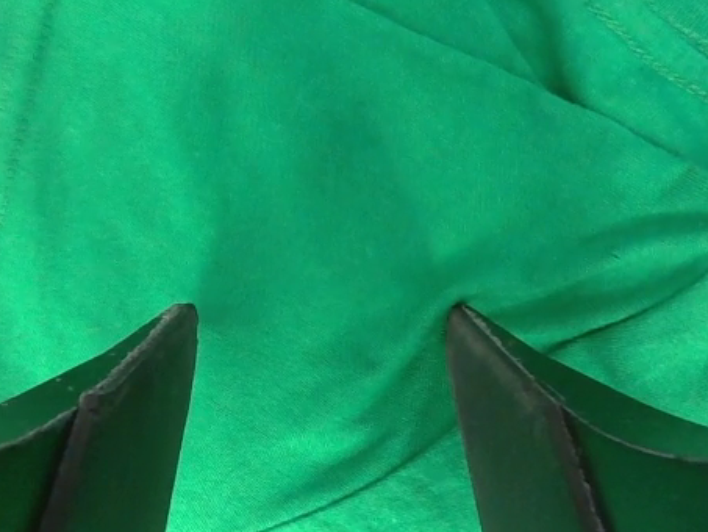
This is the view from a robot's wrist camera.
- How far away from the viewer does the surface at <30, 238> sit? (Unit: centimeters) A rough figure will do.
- about 16 cm
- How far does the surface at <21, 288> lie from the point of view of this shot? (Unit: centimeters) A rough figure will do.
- about 17 cm
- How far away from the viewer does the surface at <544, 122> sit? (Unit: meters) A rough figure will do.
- about 0.14 m
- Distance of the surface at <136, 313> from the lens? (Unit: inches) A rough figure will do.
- about 6 in
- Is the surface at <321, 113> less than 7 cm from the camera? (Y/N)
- N
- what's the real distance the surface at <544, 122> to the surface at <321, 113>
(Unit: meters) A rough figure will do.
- about 0.05 m
